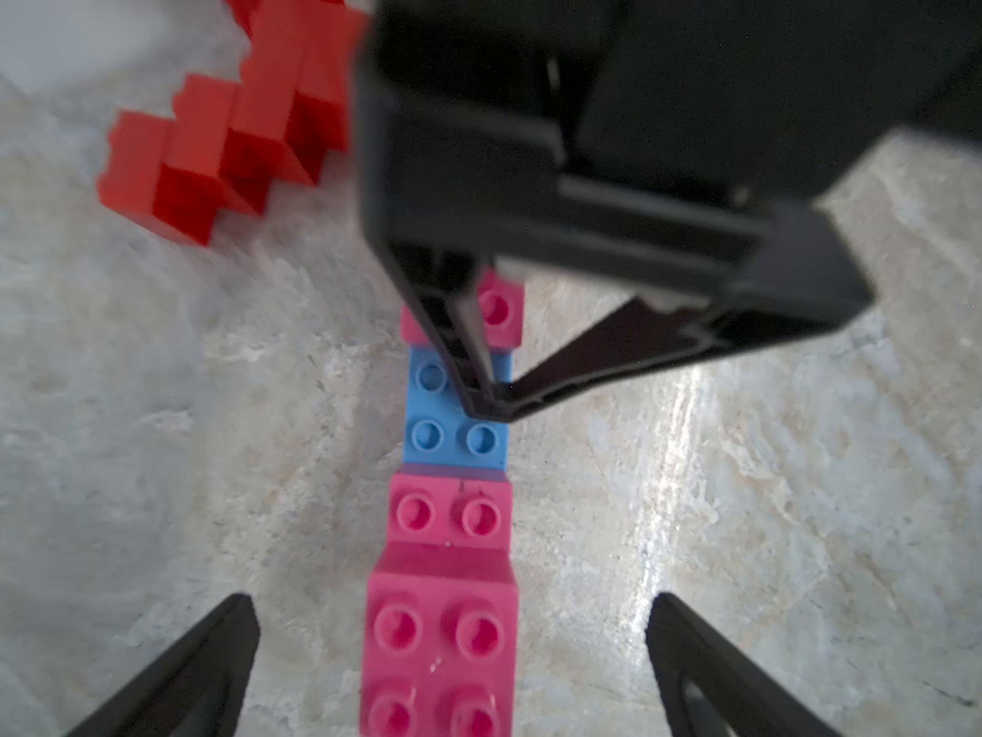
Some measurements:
Tell me the gap between the fingertips and the blue lego brick seen at (447, 438). Tell me briefly.
Answer: 4.3 cm away.
Tell me the gap between the fingertips and the pink brick seen at (443, 594). Tell me briefly.
Answer: 1.2 cm away.
Tell me the gap between the fingertips and the red lego seen at (144, 190). Tell me briefly.
Answer: 15.6 cm away.
